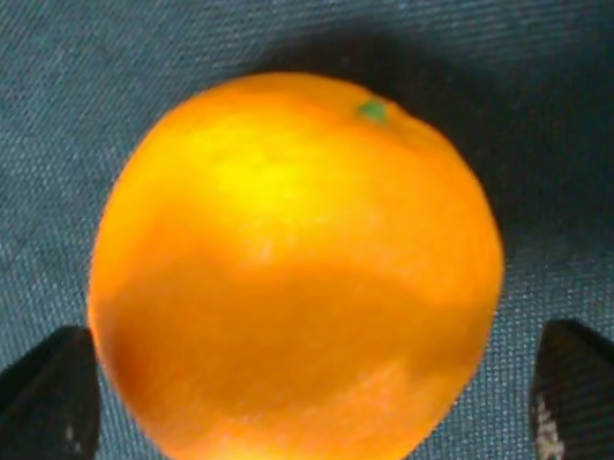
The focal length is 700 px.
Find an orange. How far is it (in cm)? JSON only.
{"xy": [296, 284], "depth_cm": 11.3}
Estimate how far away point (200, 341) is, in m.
0.12
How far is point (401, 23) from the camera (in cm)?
16.0
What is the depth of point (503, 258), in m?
0.18
